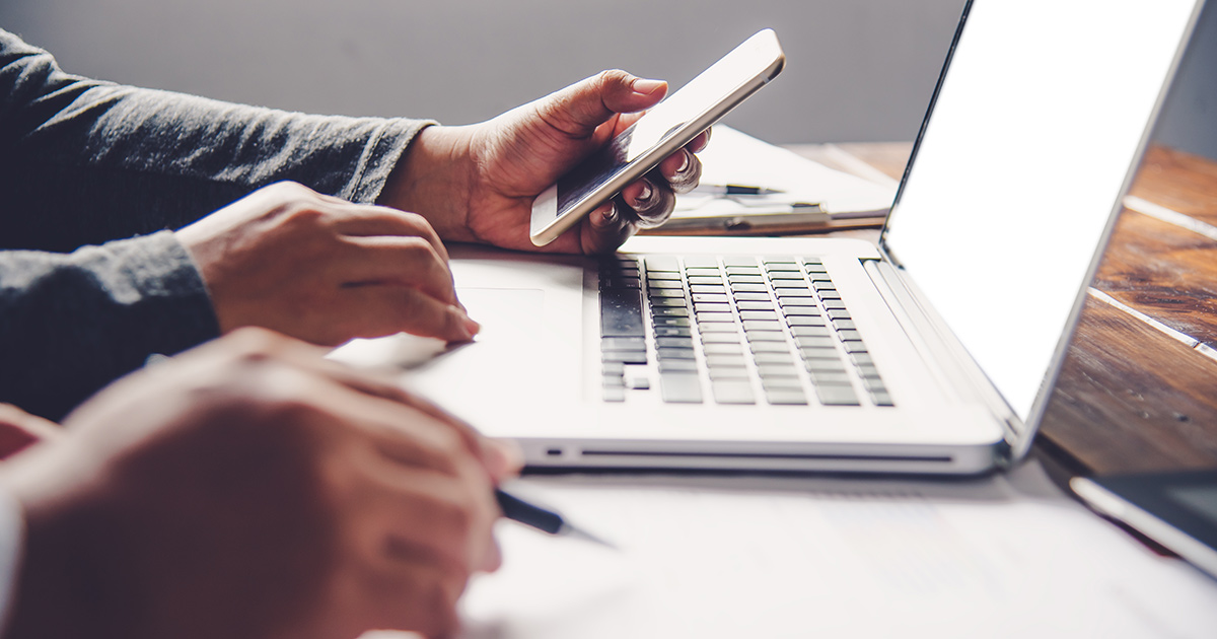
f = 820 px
(1) So is the laptop keyboard at (x=731, y=334) further from the camera than 520 mm, would you say?
Solution: no
(2) So how far away from us is pixel (x=183, y=482) in this picture (millimeters)? A rough figure will do.
Solution: approx. 160 mm
(3) How far from the camera would you say the laptop hinge at (x=943, y=351) is (millimeters)? A rough figure will do.
Solution: approx. 298 mm
(4) From the camera's point of view, which is nearer: the white smartphone at (x=656, y=134) or pixel (x=217, y=432)?
Solution: pixel (x=217, y=432)
(5) What distance separates pixel (x=217, y=432) from the white smartphone at (x=656, y=134) (millimeters)? A rough figure will do.
Solution: approx. 251 mm
(6) Camera-to-pixel (x=30, y=530) range (millimeters)? A rough figure will do.
Solution: approx. 156 mm
(7) How far is pixel (x=908, y=543) from me, looking through this camera (millimeters)? A rough figure will do.
Solution: approx. 221 mm
